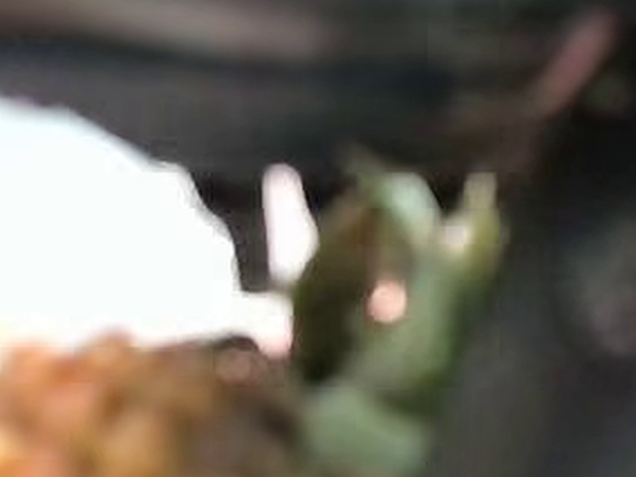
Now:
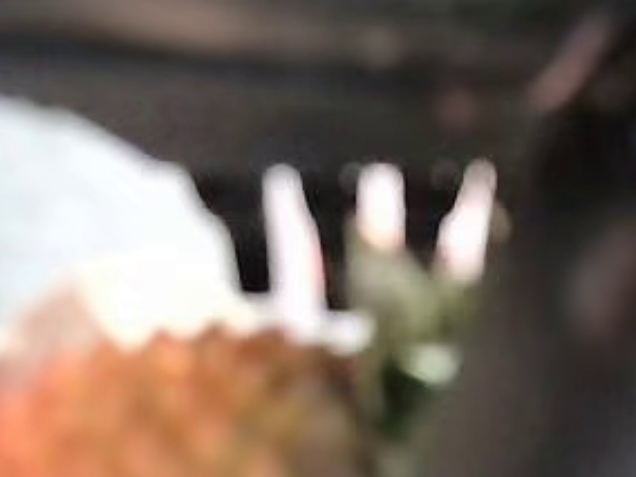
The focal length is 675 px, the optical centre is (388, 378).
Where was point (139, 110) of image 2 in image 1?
on the gripper
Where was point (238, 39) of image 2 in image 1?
on the gripper
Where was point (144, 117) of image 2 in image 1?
on the gripper
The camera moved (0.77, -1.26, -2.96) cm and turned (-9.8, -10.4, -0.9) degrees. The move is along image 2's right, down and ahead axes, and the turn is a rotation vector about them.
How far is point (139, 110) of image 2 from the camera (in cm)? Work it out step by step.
Match in image 1: it moves with the camera, so can't triangulate
Depth ≈ 5.9 cm
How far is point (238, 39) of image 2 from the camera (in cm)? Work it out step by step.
Match in image 1: it moves with the camera, so can't triangulate
Depth ≈ 4.8 cm
